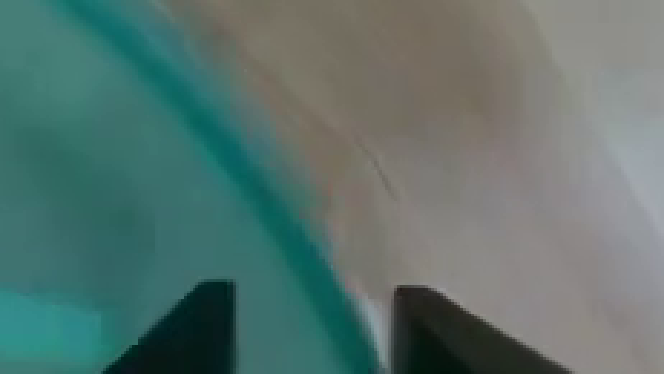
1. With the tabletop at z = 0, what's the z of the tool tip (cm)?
The tool tip's height over the tabletop is 4.4 centimeters.
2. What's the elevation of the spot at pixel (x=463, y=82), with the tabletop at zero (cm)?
Measured up from the tabletop, the spot at pixel (x=463, y=82) is at 0.0 centimeters.
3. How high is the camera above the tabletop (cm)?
The lens's height over the tabletop is 13.9 centimeters.
